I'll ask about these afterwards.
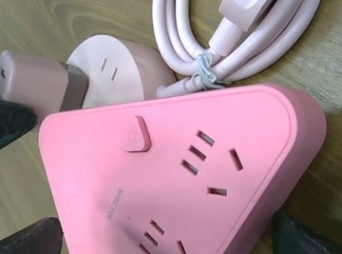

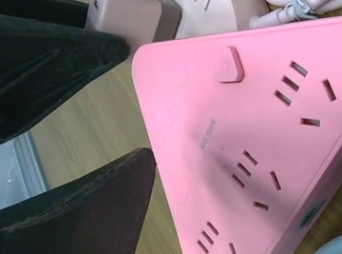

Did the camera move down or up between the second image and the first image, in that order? up
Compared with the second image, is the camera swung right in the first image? yes
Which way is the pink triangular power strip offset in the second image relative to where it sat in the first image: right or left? right
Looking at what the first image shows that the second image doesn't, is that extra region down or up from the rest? up
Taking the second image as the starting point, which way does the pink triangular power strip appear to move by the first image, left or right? left
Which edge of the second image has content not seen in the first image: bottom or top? bottom
